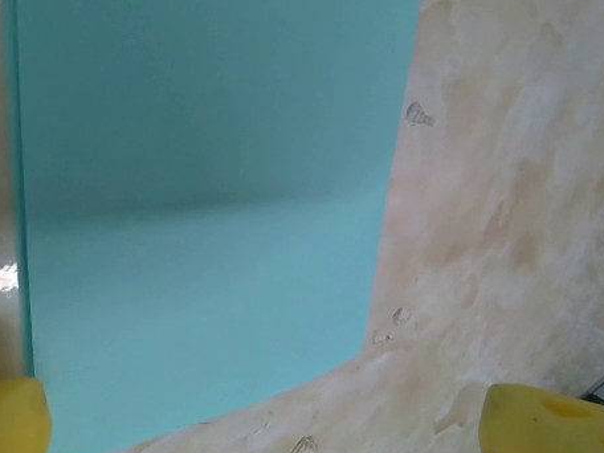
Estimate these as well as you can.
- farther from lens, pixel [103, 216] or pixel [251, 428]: pixel [251, 428]
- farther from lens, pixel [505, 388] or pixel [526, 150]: pixel [526, 150]
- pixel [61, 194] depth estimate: 89 millimeters
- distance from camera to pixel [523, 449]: 84 millimeters
